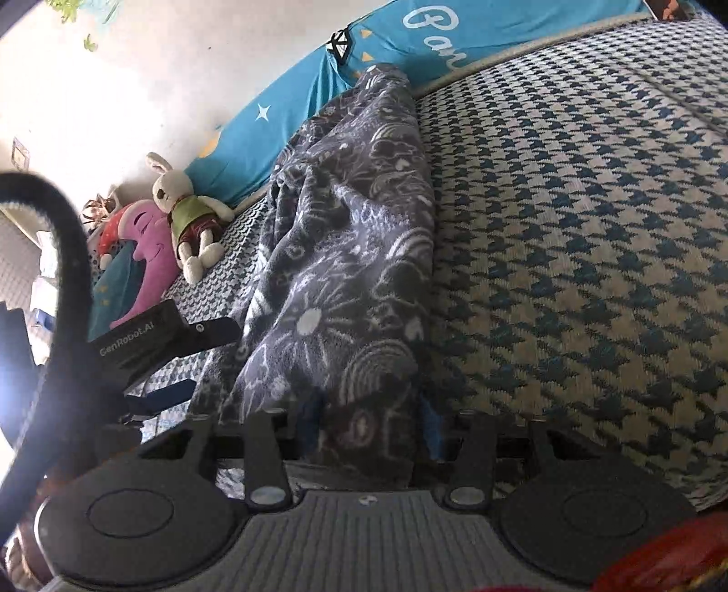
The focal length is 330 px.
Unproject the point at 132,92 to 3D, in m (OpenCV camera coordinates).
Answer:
(-0.602, -0.567, 0.572)

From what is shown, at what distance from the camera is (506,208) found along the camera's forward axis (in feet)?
0.665

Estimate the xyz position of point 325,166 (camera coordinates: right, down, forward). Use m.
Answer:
(-0.041, -0.143, 0.309)

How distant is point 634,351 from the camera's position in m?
0.109

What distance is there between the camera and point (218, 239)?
63.5 centimetres

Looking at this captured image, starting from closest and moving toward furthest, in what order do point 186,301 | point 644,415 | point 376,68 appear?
point 644,415 → point 376,68 → point 186,301

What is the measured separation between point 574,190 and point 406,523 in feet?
0.687

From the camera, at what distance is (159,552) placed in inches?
1.37

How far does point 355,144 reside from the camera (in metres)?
0.319

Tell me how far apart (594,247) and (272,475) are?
0.577 feet

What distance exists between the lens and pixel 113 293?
0.656m

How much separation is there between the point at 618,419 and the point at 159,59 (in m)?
0.951

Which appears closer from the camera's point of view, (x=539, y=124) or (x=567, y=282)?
(x=567, y=282)

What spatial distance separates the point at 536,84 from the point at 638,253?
270 millimetres

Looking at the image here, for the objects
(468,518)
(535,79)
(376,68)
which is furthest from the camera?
(376,68)

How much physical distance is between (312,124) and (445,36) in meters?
0.256

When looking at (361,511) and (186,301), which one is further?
(186,301)

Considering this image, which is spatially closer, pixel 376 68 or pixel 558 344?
pixel 558 344

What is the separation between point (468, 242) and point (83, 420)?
0.246 m

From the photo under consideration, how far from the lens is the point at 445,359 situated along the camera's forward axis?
0.556 feet

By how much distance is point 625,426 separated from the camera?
0.098 metres

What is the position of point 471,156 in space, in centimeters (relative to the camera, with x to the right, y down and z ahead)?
(9.1, -13.8, 26.7)

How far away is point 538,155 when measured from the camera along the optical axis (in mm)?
215
